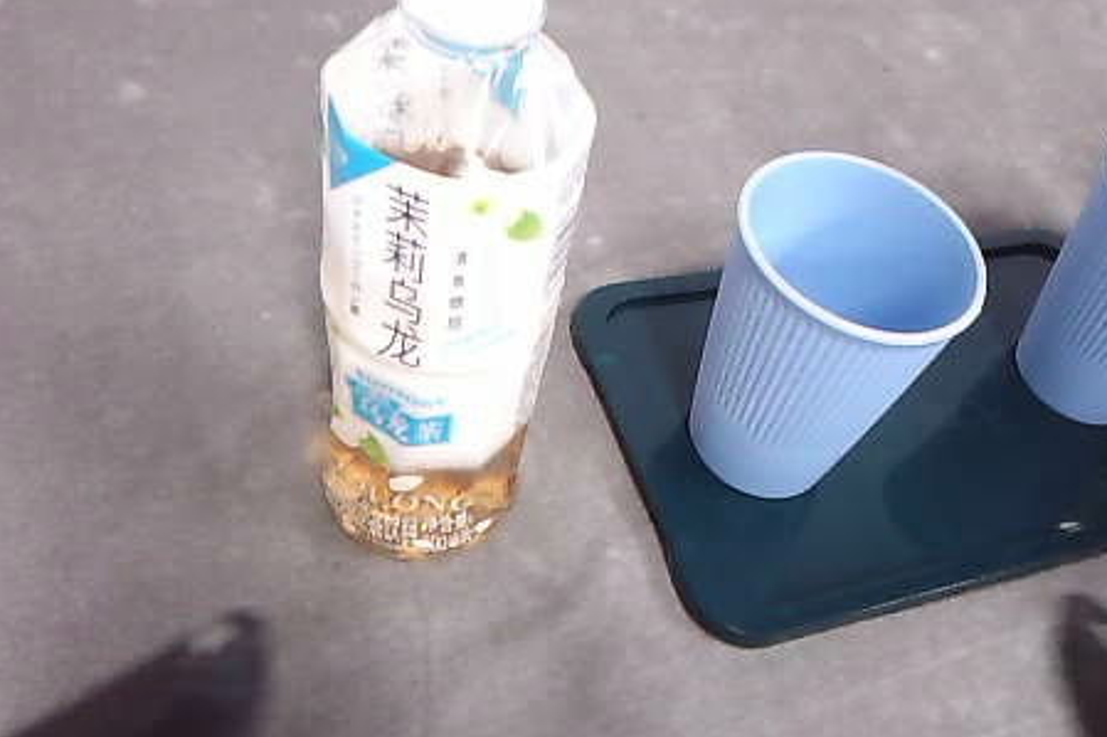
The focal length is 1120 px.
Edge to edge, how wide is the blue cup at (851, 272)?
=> 7 centimetres.
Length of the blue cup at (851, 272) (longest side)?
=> 12 centimetres.
